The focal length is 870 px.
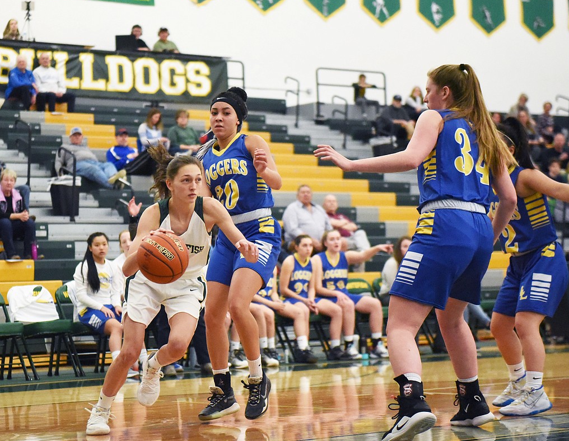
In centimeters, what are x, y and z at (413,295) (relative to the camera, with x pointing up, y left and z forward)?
(-36, -62, 417)

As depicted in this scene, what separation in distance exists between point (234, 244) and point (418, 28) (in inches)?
739

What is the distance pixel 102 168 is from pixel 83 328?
188 inches

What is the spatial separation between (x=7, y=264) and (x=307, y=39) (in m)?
12.3

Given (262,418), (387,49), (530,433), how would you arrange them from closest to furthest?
(530,433) < (262,418) < (387,49)

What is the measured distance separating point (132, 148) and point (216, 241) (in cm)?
916

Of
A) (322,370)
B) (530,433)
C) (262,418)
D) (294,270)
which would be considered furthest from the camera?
(294,270)

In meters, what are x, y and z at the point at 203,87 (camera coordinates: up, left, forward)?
(2.75, 1.67, 18.03)

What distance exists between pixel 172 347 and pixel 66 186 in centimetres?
821

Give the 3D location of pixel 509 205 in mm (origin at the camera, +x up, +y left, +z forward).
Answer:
(80, -1216, 4694)

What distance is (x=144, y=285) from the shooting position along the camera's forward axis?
16.8 feet

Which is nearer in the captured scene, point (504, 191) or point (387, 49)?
point (504, 191)

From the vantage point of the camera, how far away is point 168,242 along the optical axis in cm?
474

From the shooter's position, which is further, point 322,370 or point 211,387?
point 322,370

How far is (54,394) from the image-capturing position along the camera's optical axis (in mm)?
7211

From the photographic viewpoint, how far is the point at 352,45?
21812mm

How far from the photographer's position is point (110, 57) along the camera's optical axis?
1705 cm

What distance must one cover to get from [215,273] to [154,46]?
13.3 m

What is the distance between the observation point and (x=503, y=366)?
853 centimetres

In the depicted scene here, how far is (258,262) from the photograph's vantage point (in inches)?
210

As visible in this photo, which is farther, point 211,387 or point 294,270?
point 294,270

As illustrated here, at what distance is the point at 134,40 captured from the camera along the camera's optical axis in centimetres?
1769

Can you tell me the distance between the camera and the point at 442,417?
16.1 feet
